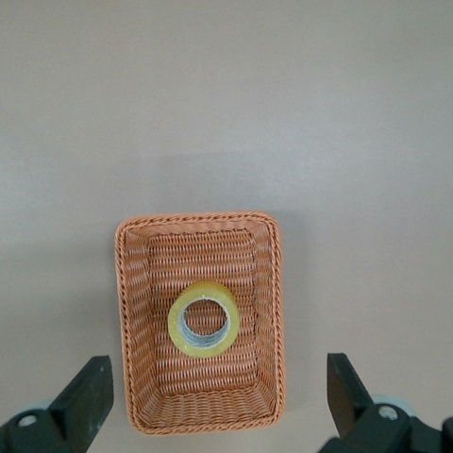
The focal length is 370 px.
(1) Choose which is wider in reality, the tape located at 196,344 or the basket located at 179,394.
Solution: the basket
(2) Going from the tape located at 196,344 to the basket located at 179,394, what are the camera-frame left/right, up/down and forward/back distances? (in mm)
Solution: 33 millimetres left, then 94 millimetres down, then 35 millimetres forward
